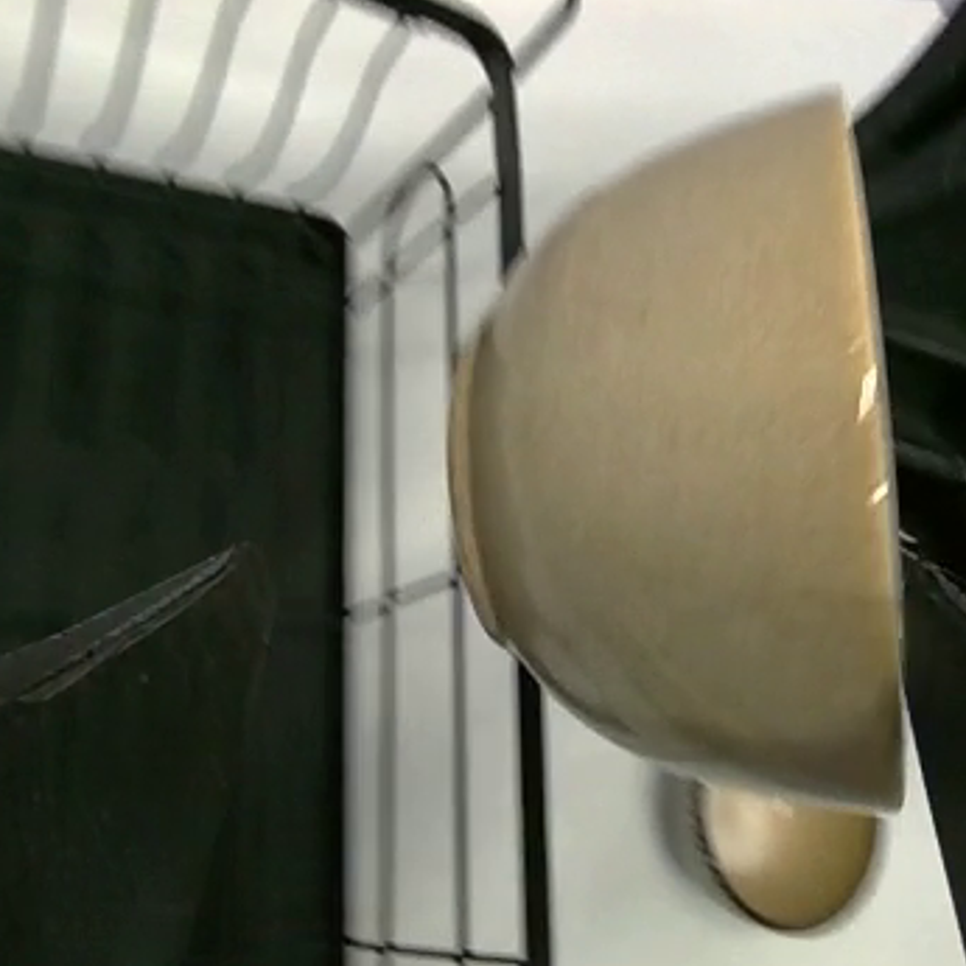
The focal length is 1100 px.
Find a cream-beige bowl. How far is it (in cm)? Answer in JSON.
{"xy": [670, 427], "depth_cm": 13.8}
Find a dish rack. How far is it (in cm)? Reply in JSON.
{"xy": [147, 35], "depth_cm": 50.7}
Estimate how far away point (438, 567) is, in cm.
51.5
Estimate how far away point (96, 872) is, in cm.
10.1
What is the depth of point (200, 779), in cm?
12.6
